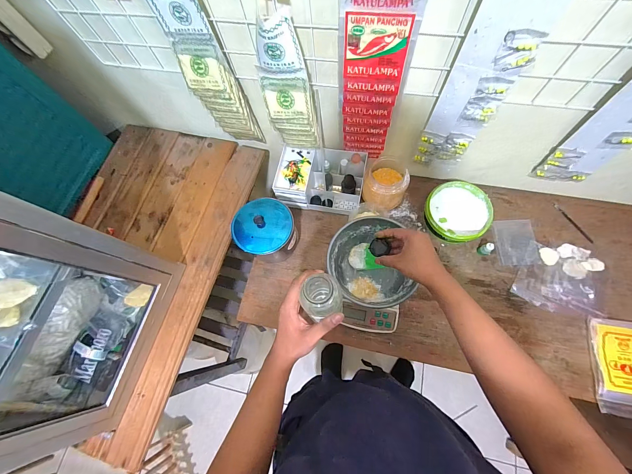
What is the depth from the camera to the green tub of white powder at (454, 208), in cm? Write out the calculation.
Opposite edges: (424, 212), (493, 212)
Actual size parallel to the image plane ~ 18.1 cm
Apparent size = 493 - 424 = 69 px
Focal length ~ 270 px
Depth = focal length * actual size / apparent size = 270 * 18.1 / 69 = 70.8 cm
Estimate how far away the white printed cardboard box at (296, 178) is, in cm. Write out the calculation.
Opposite edges: (294, 147), (286, 202)
Actual size parallel to the image plane ~ 15.3 cm
Apparent size = sqrt((294 - 286)**2 + (202 - 147)**2) = 56 px
Depth = focal length * actual size / apparent size = 270 * 15.3 / 56 = 73.8 cm
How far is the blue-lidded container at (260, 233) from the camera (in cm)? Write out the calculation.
Opposite edges: (230, 232), (298, 232)
Actual size parallel to the image plane ~ 16.7 cm
Apparent size = 298 - 230 = 68 px
Depth = focal length * actual size / apparent size = 270 * 16.7 / 68 = 66.3 cm
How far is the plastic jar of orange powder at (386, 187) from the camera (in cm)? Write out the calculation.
Opposite edges: (394, 158), (376, 207)
Actual size parallel to the image plane ~ 13.8 cm
Apparent size = sqrt((394 - 376)**2 + (207 - 158)**2) = 52 px
Depth = focal length * actual size / apparent size = 270 * 13.8 / 52 = 71.7 cm
